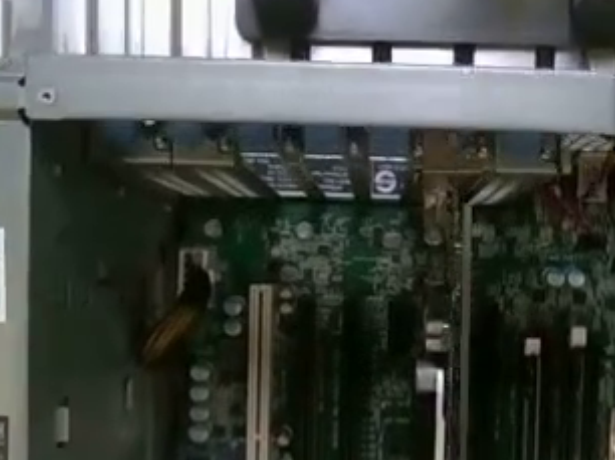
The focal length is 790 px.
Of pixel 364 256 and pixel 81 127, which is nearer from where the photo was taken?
pixel 81 127

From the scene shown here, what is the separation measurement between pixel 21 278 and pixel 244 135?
0.076m

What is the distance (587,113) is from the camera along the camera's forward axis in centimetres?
20.9

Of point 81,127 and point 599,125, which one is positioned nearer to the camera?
point 599,125

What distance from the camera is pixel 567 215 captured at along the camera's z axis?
0.354 metres

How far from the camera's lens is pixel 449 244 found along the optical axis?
296 mm

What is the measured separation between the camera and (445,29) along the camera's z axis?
38.2 cm

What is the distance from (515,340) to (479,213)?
0.060m

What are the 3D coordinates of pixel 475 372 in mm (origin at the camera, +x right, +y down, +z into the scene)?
(77, 65, 353)

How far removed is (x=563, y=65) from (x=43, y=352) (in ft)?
0.901

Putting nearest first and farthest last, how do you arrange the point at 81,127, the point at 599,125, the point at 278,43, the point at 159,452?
the point at 599,125, the point at 81,127, the point at 159,452, the point at 278,43

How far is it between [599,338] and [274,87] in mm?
214

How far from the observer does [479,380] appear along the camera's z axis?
1.156 feet

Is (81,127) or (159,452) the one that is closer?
(81,127)

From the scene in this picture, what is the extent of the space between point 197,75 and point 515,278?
19.6 cm

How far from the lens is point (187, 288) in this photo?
1.004 ft

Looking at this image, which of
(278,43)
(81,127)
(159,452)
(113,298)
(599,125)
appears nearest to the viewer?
(599,125)

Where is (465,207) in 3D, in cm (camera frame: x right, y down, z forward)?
(6.1, -0.8, 30.2)

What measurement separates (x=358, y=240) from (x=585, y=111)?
0.166m

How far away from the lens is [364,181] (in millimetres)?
302

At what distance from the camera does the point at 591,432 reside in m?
0.344

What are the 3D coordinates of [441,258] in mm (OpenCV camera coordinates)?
(52, 11, 301)

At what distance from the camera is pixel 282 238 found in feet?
1.199
